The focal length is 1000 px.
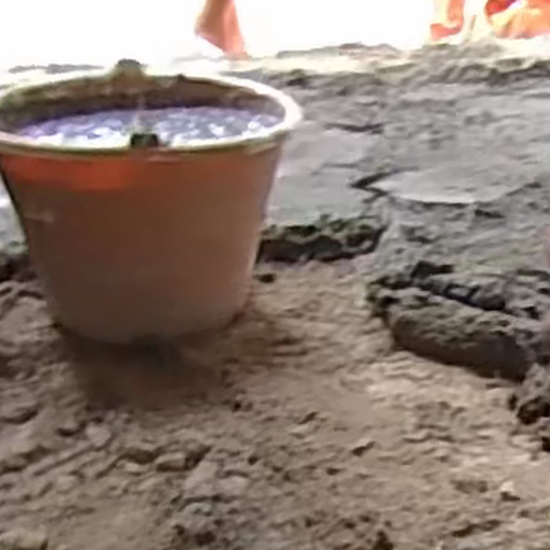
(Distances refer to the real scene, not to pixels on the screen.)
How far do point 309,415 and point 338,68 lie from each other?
86.2cm

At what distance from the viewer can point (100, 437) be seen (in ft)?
2.508

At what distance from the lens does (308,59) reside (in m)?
1.581

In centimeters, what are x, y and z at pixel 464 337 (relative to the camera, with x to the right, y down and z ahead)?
(16.7, 5.5, 87.5)

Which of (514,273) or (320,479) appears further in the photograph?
(514,273)

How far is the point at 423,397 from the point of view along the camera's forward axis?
0.832m

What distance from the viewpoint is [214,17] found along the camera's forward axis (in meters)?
2.068

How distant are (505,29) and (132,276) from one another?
1.252 m

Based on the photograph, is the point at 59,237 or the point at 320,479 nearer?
the point at 320,479

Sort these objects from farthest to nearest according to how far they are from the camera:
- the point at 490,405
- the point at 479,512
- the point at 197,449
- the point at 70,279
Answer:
1. the point at 70,279
2. the point at 490,405
3. the point at 197,449
4. the point at 479,512

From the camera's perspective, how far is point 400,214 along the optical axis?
3.513ft

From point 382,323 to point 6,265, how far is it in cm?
39.2

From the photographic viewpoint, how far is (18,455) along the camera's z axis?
75.4 cm

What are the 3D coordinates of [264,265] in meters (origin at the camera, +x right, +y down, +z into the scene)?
(-0.011, -0.009, 1.049)

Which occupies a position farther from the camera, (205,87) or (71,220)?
(205,87)

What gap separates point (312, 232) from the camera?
3.557ft

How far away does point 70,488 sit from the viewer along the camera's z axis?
0.721 m

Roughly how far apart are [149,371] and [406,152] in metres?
0.529

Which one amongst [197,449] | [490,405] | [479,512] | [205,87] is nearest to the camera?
[479,512]

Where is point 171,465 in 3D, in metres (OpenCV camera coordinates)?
(-0.076, 0.141, 0.730)

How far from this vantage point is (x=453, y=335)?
0.880 metres

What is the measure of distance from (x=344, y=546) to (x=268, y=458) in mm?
107

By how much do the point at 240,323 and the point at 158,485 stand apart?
0.859ft
